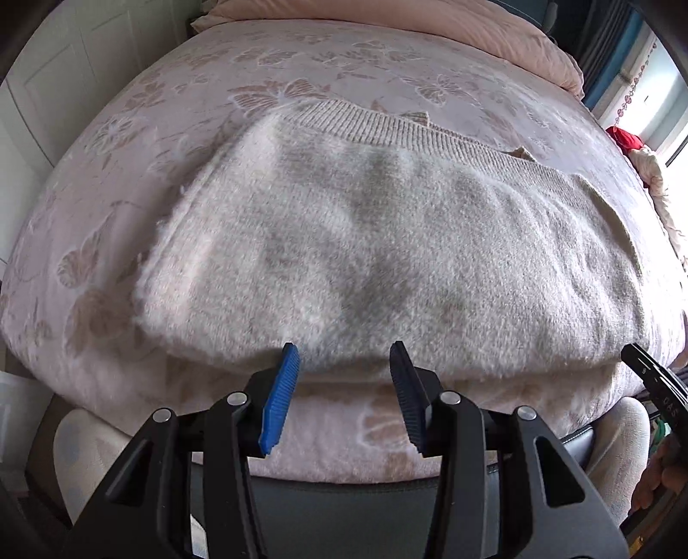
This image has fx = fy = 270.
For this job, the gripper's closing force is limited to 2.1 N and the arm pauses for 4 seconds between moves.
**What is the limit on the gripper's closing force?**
The closing force is limited to 2.1 N.

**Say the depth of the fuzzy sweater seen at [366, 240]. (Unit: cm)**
15.3 centimeters

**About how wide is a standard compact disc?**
A standard compact disc is about 12 centimetres across.

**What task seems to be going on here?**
Folding a garment

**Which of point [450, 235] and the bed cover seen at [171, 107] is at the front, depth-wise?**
point [450, 235]

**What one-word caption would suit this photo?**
Laundry

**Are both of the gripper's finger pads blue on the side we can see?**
No, only the left finger shows a blue pad.

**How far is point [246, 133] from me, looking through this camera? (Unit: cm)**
17.7 centimeters

